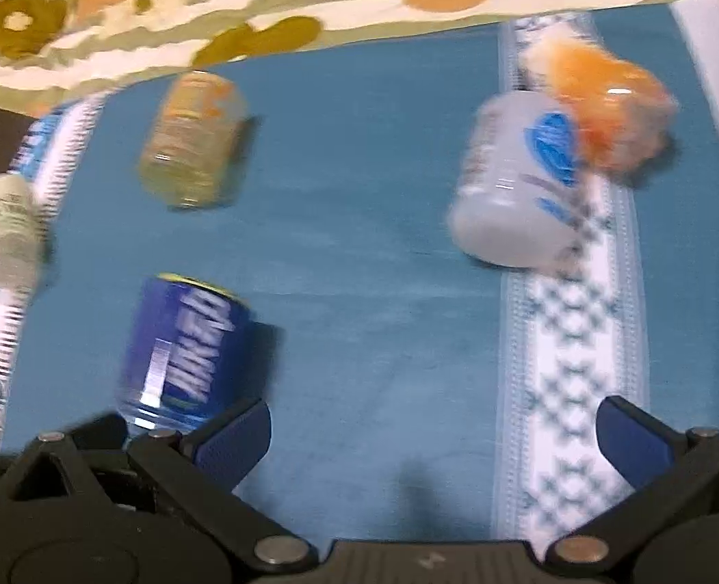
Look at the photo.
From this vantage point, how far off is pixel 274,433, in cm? 26.9 cm.
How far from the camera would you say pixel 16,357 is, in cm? 35.9 cm.
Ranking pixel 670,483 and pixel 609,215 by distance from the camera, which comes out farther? Pixel 609,215.
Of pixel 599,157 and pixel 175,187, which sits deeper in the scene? Pixel 175,187.
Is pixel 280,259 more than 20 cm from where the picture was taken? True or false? True.
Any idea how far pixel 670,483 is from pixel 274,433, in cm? 23.0 cm.
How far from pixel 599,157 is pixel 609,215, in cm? 3.5 cm.
